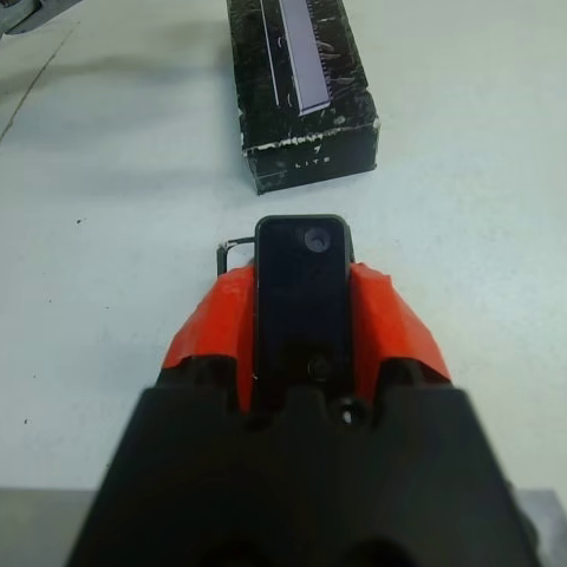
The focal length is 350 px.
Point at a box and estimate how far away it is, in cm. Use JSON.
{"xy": [310, 124], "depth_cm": 13.4}
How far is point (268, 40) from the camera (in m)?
0.156
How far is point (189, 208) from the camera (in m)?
0.159
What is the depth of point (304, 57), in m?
0.148
